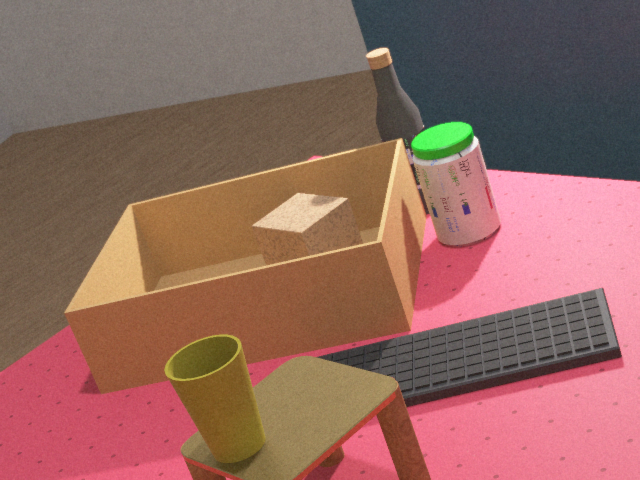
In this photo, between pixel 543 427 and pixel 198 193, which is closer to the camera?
pixel 543 427

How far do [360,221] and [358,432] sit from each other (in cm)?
48.5

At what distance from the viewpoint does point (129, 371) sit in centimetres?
161.1

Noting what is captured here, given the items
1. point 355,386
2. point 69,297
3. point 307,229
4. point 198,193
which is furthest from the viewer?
point 69,297

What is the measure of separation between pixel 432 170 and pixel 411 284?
149 millimetres

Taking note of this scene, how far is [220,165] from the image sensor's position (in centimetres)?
508.2

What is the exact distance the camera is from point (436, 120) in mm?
2178

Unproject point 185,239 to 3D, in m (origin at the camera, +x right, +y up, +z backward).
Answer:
(-0.190, 0.001, -1.855)

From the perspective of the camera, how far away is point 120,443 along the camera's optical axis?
1.51 metres

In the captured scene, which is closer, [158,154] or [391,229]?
[391,229]

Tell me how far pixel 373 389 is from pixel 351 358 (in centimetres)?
26.9

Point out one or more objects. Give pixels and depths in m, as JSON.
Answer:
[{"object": "keyboard", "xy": [493, 348], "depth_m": 1.407}, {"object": "box", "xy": [306, 228], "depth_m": 1.650}]

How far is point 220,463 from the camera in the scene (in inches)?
46.61

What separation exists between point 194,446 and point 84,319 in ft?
1.34

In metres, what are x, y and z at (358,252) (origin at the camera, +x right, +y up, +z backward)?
(0.044, -0.014, -1.492)

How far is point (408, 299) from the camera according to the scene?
1557mm

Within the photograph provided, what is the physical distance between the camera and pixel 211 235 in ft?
6.06

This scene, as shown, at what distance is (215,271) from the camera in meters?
1.84
